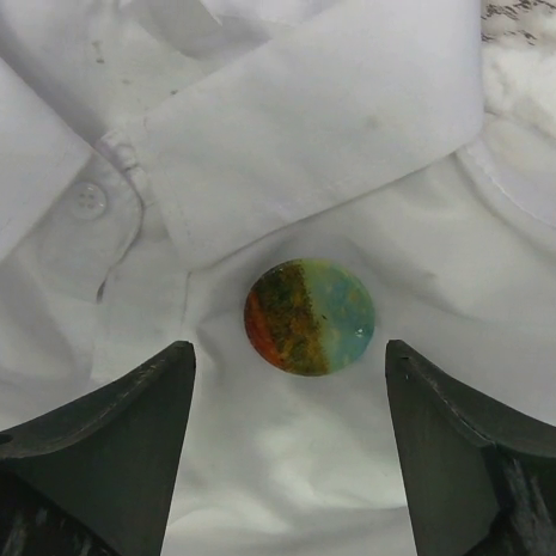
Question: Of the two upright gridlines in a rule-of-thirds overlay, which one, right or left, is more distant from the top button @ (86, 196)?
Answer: right

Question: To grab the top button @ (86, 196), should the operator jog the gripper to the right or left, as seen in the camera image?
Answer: left

